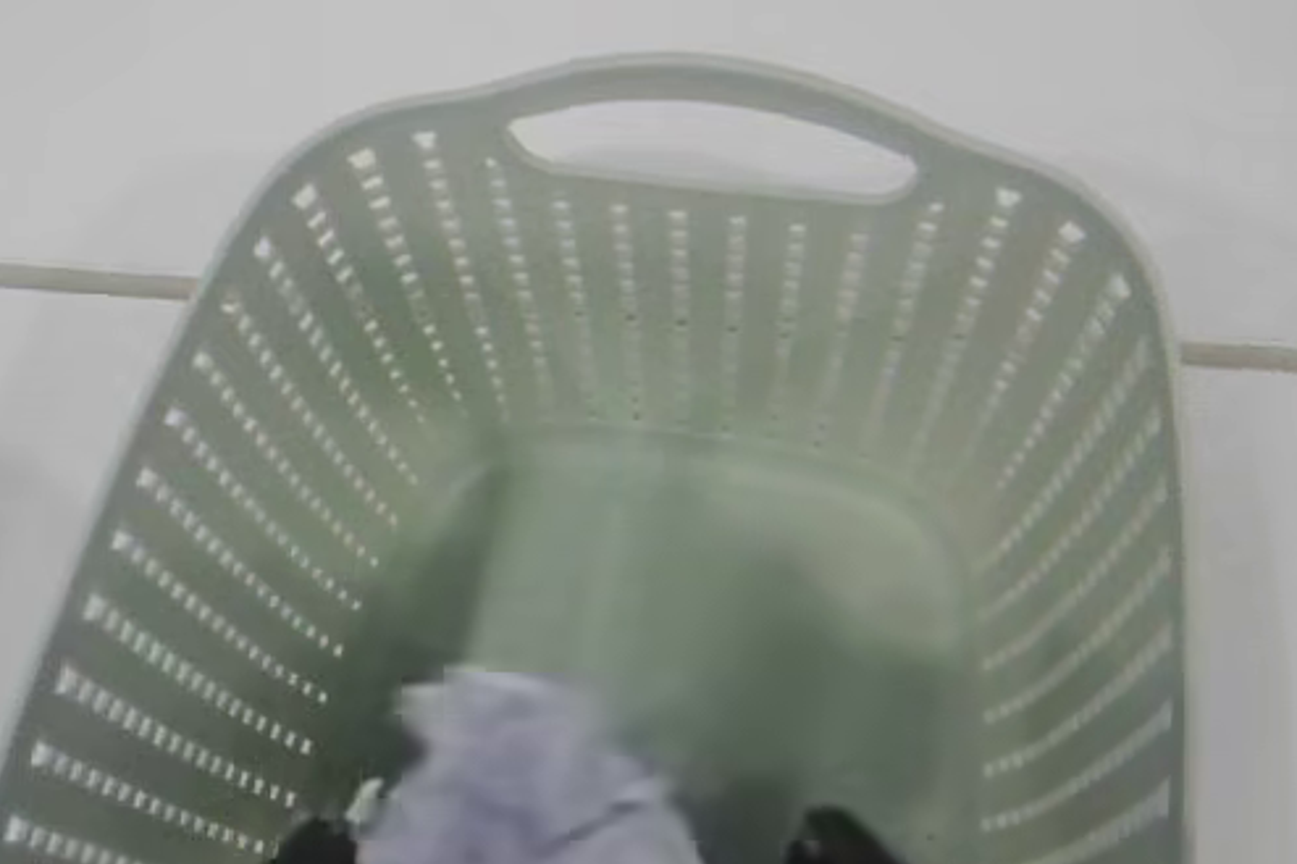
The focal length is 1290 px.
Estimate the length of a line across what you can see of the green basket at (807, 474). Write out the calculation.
Actual span: about 16.1 cm
Edge pixels: (64, 610), (1180, 542)
Apparent span = sqrt((1180 - 64)^2 + (610 - 542)^2) = 1118 px
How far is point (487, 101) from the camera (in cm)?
21.6
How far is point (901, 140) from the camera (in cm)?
20.2
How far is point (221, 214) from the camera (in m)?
0.332
